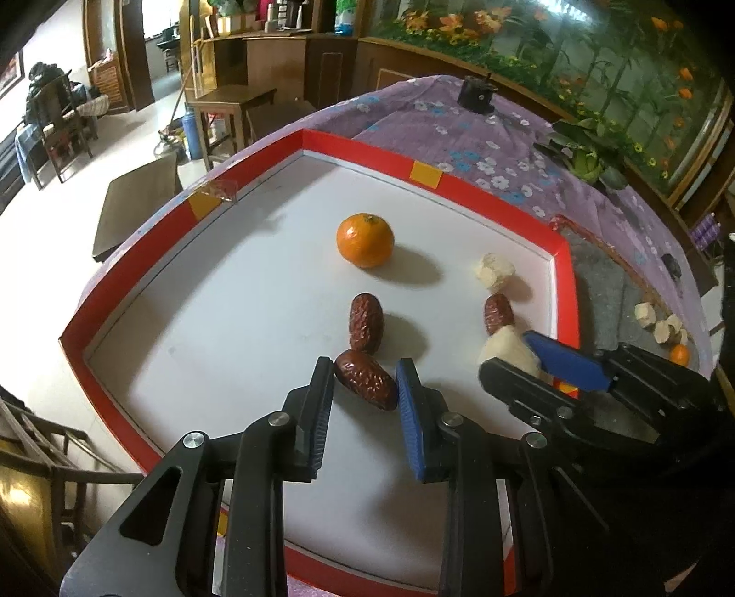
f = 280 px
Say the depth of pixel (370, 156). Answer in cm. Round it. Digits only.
22
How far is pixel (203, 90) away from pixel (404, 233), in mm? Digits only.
2102
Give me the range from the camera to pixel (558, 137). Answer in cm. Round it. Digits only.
31
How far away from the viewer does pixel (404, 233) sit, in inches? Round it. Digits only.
8
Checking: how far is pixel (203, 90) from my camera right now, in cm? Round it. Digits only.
130
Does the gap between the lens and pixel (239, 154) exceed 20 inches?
Nope.
